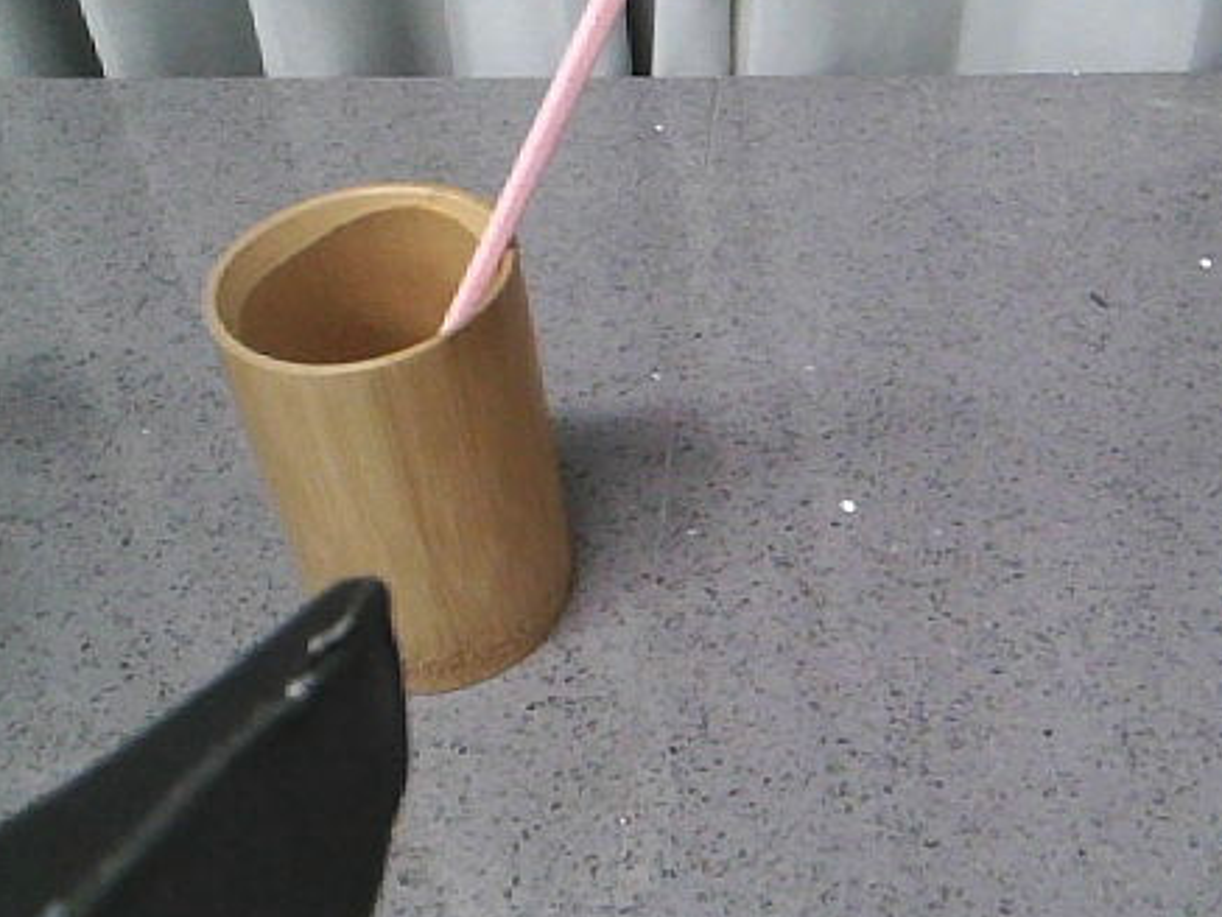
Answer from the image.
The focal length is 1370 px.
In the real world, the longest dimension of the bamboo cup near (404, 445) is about fifteen centimetres.
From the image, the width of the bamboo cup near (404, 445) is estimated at seven centimetres.
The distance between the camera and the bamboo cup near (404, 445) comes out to thirty-five centimetres.
